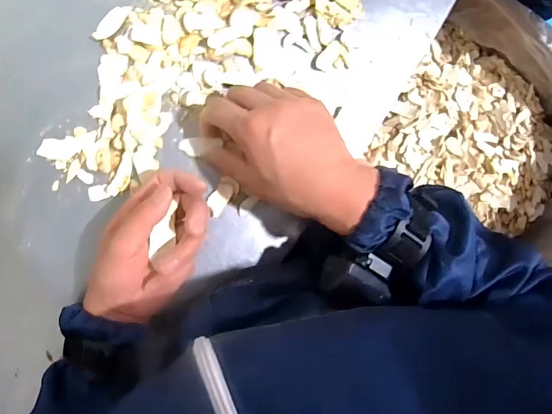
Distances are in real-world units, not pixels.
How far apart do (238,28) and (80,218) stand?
0.761ft

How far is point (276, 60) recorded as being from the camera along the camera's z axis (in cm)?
40.1

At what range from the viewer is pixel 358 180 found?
32.4 centimetres

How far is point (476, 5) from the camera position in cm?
65.9

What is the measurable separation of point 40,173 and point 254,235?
21.1cm

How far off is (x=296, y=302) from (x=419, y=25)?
0.310 m

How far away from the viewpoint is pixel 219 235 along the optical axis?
0.403 m

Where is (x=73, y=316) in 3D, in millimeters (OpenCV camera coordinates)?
(-168, 94, 338)

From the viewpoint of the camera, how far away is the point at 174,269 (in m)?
0.343

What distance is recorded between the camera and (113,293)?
344 millimetres

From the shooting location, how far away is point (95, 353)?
0.338 m

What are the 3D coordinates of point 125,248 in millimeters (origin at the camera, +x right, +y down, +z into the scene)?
(-118, 33, 333)

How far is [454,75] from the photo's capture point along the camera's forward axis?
2.217 feet

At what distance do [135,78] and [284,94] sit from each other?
0.456 ft

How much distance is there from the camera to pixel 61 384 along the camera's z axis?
1.075 ft

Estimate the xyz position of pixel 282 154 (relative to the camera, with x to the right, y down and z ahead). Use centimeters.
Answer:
(0.5, -3.8, 32.2)
